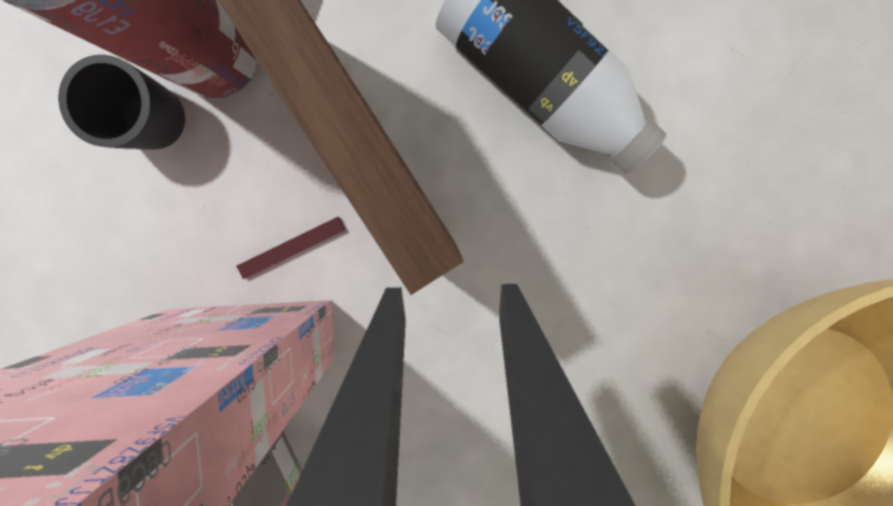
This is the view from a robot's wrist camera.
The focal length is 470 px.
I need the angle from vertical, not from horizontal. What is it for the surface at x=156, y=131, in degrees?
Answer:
5
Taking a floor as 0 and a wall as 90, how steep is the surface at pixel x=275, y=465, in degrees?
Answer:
90
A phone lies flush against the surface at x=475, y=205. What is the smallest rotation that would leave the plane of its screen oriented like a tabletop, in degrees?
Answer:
0
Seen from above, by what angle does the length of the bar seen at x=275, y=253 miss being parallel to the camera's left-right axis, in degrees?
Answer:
26
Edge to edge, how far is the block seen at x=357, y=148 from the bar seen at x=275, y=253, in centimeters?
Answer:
2.9
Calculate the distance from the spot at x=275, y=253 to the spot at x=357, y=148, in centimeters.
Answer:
14.5
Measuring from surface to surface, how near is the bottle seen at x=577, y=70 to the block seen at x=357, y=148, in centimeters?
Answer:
5.4
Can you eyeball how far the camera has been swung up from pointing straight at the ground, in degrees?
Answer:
5
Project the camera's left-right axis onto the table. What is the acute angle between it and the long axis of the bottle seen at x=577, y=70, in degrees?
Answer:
41
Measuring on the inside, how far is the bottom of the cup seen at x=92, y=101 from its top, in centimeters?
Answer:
3.9
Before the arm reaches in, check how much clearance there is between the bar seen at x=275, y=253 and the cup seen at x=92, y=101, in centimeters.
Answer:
8.2
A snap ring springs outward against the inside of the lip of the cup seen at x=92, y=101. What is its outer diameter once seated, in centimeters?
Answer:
3.9
